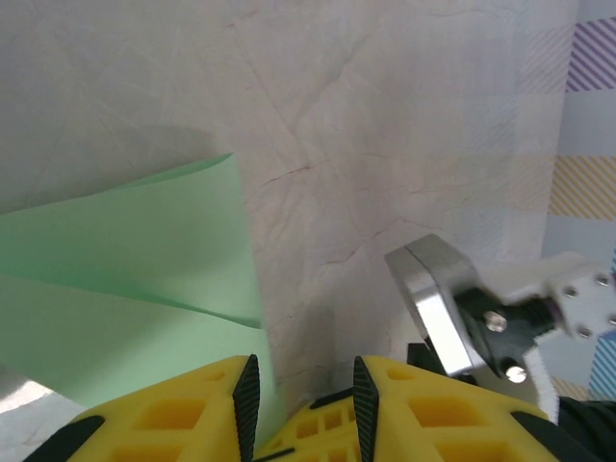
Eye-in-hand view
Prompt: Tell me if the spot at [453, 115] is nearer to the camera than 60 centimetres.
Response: yes

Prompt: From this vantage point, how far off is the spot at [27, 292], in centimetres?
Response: about 9.0 centimetres

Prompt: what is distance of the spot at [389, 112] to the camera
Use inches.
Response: about 7.5 inches

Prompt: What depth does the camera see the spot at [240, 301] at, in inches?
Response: about 5.5 inches

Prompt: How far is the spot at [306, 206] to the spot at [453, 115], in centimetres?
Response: about 14.8 centimetres

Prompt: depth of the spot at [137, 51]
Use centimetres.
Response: about 9.9 centimetres

